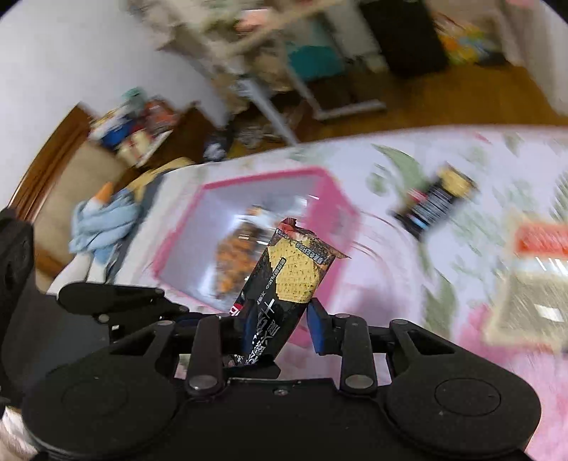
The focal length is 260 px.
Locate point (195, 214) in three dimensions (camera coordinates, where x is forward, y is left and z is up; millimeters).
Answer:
(494, 163, 60)

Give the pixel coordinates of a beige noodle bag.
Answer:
[532, 269]

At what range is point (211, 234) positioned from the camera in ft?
1.72

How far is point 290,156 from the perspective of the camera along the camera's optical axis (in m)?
0.57

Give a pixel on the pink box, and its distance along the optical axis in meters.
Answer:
(263, 176), 0.392 meters

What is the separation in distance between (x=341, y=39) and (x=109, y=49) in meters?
1.47

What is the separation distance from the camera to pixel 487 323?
206 millimetres

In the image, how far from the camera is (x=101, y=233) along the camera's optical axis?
913mm

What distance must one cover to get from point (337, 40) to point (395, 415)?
1674 mm

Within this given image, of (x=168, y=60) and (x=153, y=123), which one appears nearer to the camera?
(x=153, y=123)

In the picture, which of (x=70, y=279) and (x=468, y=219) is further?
(x=70, y=279)

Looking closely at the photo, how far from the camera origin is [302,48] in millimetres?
1119

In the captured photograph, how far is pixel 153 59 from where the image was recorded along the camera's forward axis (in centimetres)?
131.9

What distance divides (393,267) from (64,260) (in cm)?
140.2

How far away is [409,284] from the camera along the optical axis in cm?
28.6

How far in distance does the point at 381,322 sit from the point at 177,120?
4.437ft

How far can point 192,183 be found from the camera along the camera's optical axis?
83.5 centimetres

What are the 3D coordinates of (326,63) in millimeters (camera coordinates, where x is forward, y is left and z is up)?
(1221, -263, 1028)

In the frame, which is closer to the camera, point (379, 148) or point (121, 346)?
point (121, 346)
